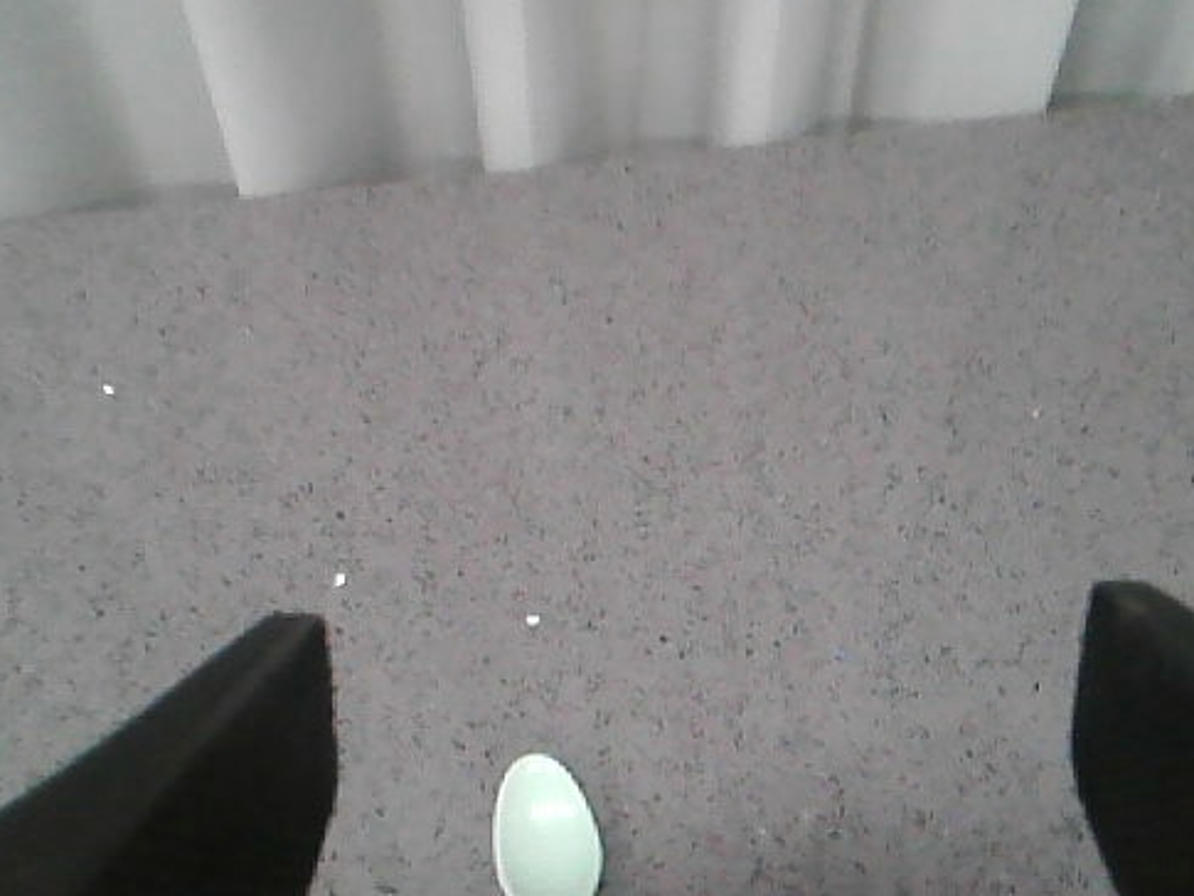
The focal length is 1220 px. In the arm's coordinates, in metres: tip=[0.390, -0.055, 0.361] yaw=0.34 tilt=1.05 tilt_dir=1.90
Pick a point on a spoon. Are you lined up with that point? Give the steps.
Spoon: at (542, 830)
Going straight down, the gripper lands: below the picture
Gap right in the picture ~ -0.035 m
Gap up in the picture ~ 0.080 m
Picture right, in the arm's axes = (cos(yaw), sin(yaw)) = (cos(0.34), sin(0.34)) = (0.943, 0.333)
Picture up, in the arm's axes = (-sin(yaw), cos(yaw)) = (-0.333, 0.943)
Move = gap right * picture right + gap up * picture up = -0.035 * (0.943, 0.333) + 0.080 * (-0.333, 0.943) = (-0.060, 0.064) m
New position = tip + move = (0.390, -0.055) + (-0.060, 0.064) = (0.330, 0.009) m
Length of the move = sqrt((-0.060)**2 + 0.064**2) = 0.088 m
Lined up (within 0.02 m)? 0.088 >= 0.02, so no
